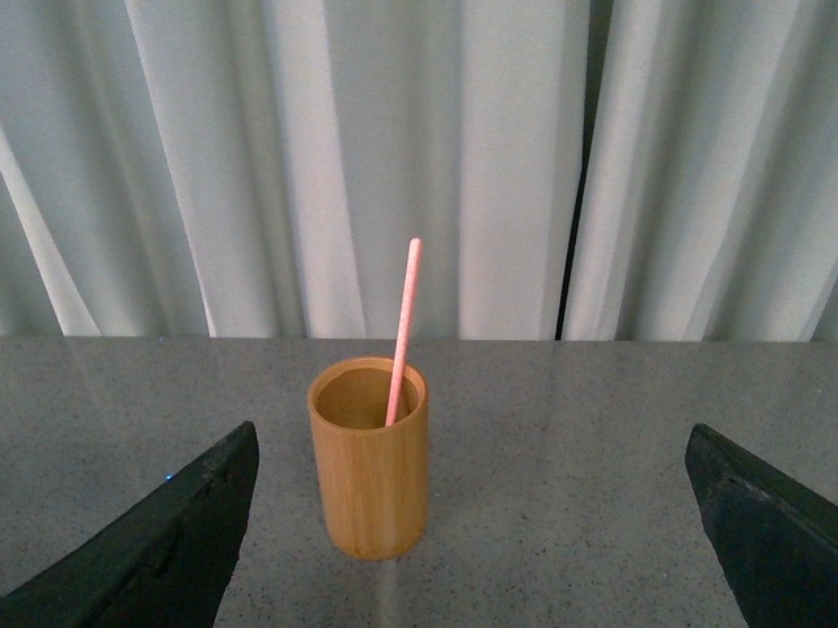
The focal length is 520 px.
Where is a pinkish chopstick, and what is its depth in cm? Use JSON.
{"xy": [403, 329], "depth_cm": 36.7}
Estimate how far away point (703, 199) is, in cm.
55.7
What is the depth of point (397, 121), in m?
0.526
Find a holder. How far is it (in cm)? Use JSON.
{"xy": [369, 461], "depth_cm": 32.9}
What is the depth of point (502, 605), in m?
0.354
